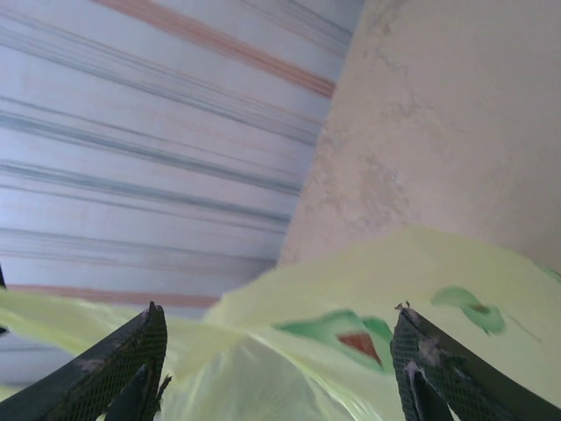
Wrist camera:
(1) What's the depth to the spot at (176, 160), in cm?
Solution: 65.2 centimetres.
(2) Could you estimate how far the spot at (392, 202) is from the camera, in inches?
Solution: 19.1 inches.
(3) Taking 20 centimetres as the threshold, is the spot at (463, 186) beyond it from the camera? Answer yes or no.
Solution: Yes.
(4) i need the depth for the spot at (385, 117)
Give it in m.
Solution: 0.526 metres.
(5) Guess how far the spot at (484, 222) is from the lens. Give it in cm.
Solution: 37.0 centimetres.
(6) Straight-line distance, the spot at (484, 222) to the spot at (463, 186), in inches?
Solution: 2.0 inches.
